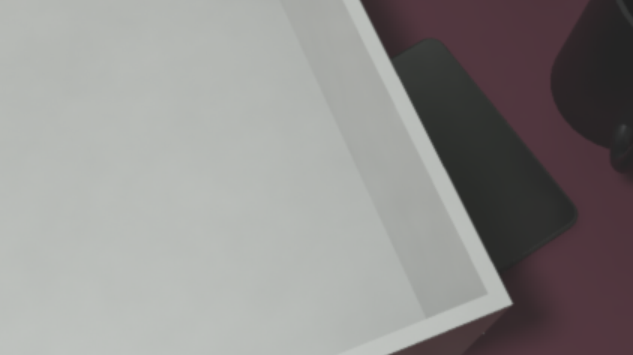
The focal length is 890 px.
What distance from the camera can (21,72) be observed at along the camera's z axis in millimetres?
527

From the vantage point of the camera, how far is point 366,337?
0.478 m

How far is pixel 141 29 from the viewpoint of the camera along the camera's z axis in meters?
0.542

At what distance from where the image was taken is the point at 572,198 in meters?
0.516

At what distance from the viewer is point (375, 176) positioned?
1.569ft
